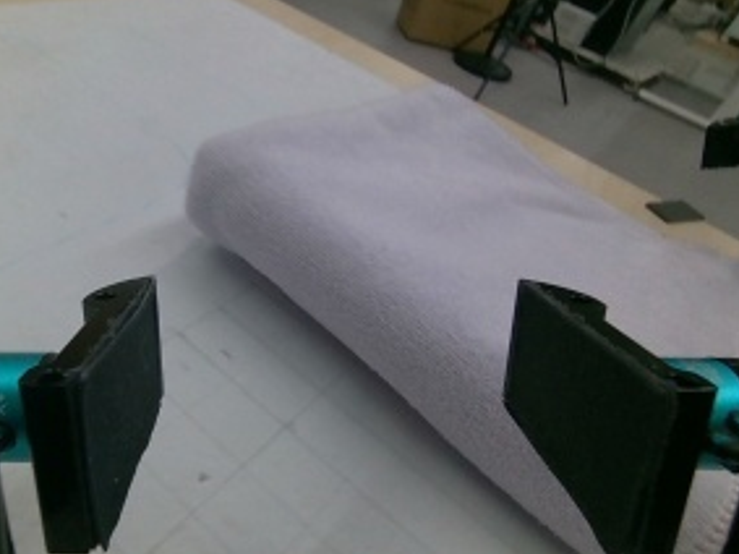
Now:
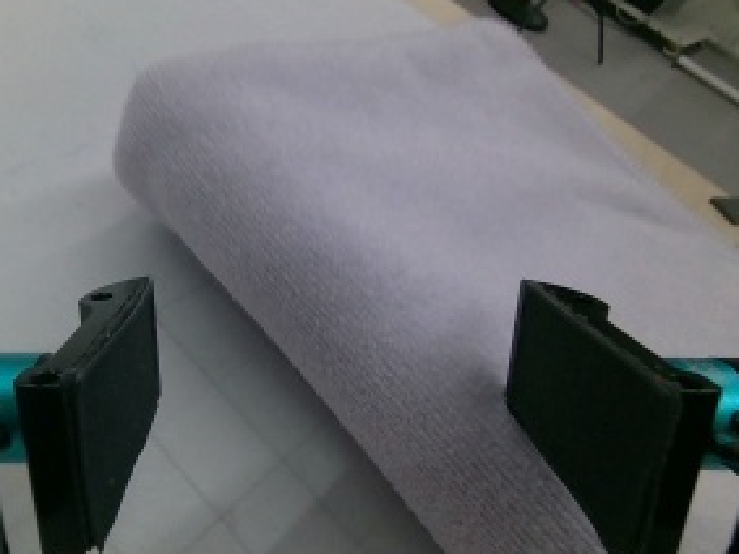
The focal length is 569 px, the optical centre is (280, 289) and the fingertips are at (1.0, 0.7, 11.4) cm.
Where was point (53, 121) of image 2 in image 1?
[129, 186]
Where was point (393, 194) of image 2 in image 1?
[376, 206]
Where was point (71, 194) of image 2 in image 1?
[151, 234]
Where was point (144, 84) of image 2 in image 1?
[204, 151]
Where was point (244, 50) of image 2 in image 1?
[265, 126]
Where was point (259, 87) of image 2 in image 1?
[279, 146]
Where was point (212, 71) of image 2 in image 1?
[248, 138]
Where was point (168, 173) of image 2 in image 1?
[226, 206]
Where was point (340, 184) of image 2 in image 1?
[340, 201]
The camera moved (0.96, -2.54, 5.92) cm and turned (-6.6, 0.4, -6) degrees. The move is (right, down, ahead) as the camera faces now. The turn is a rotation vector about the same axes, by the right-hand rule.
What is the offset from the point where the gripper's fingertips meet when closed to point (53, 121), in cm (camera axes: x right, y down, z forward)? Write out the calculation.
Same point in image 1: (129, 186)
Lens distortion: small
Without the rotation = (129, 186) rotated by (6.6, -0.4, 6) degrees = (136, 100)
Parallax in x = 136 - 53 = 83 px
Pixels from centre = 136 - 280 = -144 px
Depth = (focal length * move right - pixels from centre * move ahead) / parallax = (569 * 0.96 - (-144) * 5.92) / 83 = (546.24 - (-852.48)) / 83 = 1398.72 / 83 = 16.9 cm
Right of the camera = (x - centre x) * depth / focal length = (53 - 280) * 16.9 / 569 = -6.7 cm
Down from the camera = (y - centre y) * depth / focal length = (121 - 289) * 16.9 / 569 = -5.0 cm
Offset = (right, down, depth) - fingertips = (-6.7, -5.0, 16.9) - (1.0, 0.7, 11.4) = (-7.7, -5.7, 5.5) cm
Between the fingers? no
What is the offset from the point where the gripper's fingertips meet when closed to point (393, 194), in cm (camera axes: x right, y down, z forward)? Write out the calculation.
Same point in image 1: (376, 206)
Lens distortion: small
Without the rotation = (376, 206) rotated by (6.6, -0.4, 6) degrees = (386, 149)
Parallax in y = 149 - 194 = -45 px
Pixels from centre = 149 - 289 = -140 px
Depth = (focal length * move down - pixels from centre * move ahead) / parallax = (569 * (-2.54) - (-140) * 5.92) / (-45) = (-1445.26 - (-828.8)) / (-45) = -616.46 / (-45) = 13.7 cm
Right of the camera = (x - centre x) * depth / focal length = (393 - 280) * 13.7 / 569 = 2.7 cm
Down from the camera = (y - centre y) * depth / focal length = (194 - 289) * 13.7 / 569 = -2.3 cm
Offset = (right, down, depth) - fingertips = (2.7, -2.3, 13.7) - (1.0, 0.7, 11.4) = (1.7, -3.0, 2.3) cm
Between the fingers? no
